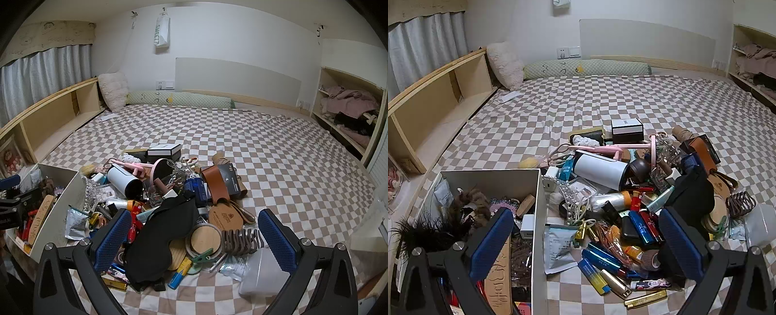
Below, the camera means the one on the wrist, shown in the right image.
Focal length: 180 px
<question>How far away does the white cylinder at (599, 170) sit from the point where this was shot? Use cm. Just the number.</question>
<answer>38</answer>
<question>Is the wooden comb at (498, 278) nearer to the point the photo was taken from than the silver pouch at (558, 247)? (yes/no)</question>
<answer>yes</answer>
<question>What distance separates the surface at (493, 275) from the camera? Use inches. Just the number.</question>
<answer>7</answer>
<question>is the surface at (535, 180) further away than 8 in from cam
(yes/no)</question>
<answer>yes</answer>
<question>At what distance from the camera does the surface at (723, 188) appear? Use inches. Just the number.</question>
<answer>14</answer>
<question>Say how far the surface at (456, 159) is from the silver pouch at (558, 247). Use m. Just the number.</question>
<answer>0.49</answer>
